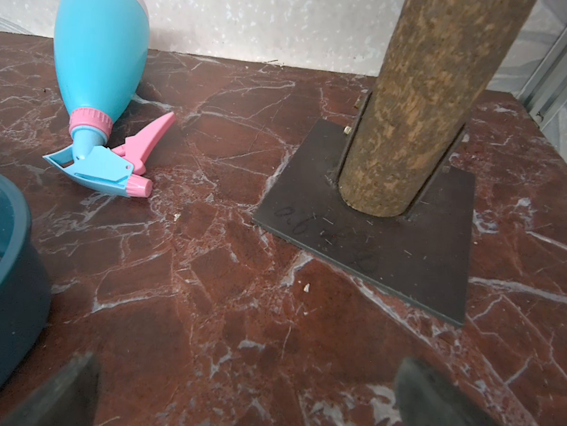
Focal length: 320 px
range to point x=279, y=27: 39.2 centimeters
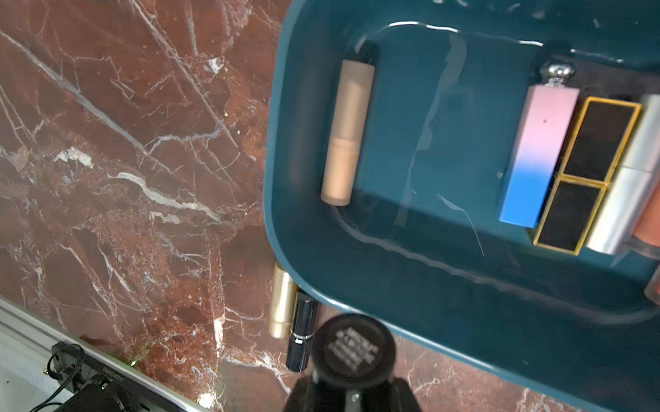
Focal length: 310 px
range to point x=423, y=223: 20.8 centimeters
